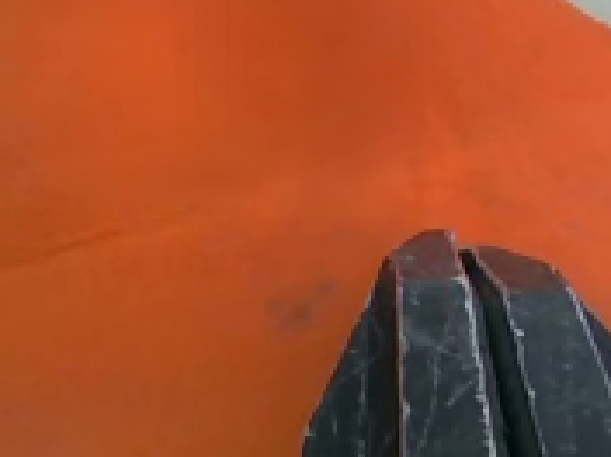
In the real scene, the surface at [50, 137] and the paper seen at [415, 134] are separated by five centimetres, point to point.
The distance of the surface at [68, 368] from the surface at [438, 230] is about five centimetres.
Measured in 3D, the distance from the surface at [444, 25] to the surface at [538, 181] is three centimetres.
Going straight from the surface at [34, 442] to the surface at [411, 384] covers five centimetres.
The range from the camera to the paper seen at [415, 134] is twelve centimetres.
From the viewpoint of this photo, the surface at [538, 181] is eleven centimetres away.
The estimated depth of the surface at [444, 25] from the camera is thirteen centimetres.
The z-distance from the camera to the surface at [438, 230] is eleven centimetres.
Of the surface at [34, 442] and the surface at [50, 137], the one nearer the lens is the surface at [34, 442].
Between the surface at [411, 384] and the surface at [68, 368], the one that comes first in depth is the surface at [411, 384].
